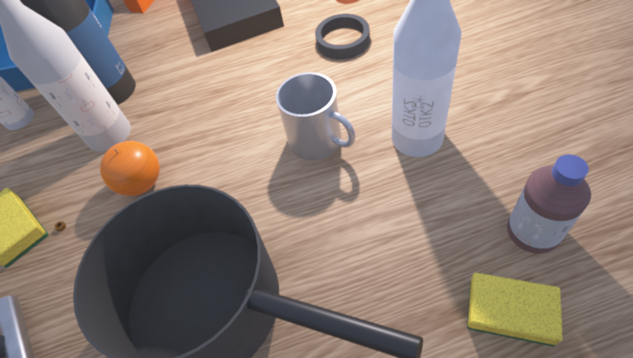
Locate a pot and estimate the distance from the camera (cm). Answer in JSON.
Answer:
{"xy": [197, 285], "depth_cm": 56.7}

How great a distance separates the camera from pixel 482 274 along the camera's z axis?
1.659ft

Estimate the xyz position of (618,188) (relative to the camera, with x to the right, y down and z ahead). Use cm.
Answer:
(39.0, 1.2, 57.3)

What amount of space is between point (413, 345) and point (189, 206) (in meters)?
0.322

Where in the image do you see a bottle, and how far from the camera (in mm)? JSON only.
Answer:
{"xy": [549, 204], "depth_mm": 461}

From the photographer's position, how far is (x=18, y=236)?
614mm

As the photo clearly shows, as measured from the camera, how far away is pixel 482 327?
19.02 inches

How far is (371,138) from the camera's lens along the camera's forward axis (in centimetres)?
67.0

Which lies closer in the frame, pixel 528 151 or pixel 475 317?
pixel 475 317

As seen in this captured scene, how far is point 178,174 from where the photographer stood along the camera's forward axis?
2.226ft

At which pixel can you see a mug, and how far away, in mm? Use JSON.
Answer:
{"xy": [316, 127], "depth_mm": 602}

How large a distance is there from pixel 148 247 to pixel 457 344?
39.5 centimetres

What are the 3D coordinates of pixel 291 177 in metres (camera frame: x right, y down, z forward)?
(-0.037, -0.003, 0.649)

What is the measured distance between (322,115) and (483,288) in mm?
289

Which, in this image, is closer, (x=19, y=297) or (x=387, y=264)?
(x=387, y=264)

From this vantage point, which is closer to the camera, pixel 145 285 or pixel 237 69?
pixel 145 285

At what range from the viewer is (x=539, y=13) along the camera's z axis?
2.551 ft

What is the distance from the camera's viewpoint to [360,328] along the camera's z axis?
1.253ft

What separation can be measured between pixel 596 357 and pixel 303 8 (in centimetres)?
73.5

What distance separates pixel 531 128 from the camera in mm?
643
